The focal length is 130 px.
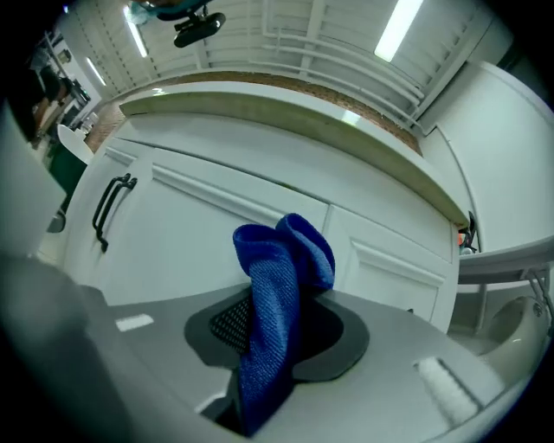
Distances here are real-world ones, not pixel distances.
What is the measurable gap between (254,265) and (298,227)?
4.2cm

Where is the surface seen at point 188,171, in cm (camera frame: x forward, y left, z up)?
(14.8, 12.0, 6.5)

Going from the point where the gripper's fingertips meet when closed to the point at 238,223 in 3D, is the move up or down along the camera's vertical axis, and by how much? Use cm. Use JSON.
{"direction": "up", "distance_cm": 5.0}

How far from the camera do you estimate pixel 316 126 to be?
152 mm

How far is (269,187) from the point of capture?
0.483 ft

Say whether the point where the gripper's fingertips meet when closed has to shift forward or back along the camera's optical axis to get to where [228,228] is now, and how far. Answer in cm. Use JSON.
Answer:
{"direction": "forward", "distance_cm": 2.9}

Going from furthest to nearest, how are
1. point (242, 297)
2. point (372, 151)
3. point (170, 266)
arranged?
point (372, 151) > point (170, 266) > point (242, 297)

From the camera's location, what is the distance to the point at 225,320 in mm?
60

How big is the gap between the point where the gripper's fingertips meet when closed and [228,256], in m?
0.052

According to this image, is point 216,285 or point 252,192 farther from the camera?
point 252,192

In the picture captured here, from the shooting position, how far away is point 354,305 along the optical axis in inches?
2.41

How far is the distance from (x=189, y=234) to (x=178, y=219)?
0.025 meters

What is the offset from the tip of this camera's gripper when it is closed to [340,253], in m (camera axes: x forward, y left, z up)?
(0.024, -0.073, 0.018)

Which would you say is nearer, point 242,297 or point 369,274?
point 242,297

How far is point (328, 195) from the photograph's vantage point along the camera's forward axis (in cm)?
14.9

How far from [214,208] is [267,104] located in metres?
0.157

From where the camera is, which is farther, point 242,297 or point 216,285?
point 216,285

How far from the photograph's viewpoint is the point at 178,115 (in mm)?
180

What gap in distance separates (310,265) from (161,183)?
0.703 feet

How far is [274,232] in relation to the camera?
0.323 feet

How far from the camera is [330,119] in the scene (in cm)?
13.6

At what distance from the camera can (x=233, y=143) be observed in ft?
0.533

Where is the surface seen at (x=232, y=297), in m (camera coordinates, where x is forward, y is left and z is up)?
(0.074, 0.029, -0.048)

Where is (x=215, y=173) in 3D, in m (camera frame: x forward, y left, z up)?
(0.149, 0.078, 0.059)

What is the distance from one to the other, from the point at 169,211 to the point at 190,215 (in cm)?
3.5

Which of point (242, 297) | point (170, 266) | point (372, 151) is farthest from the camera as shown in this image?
point (372, 151)

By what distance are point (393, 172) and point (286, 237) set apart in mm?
200
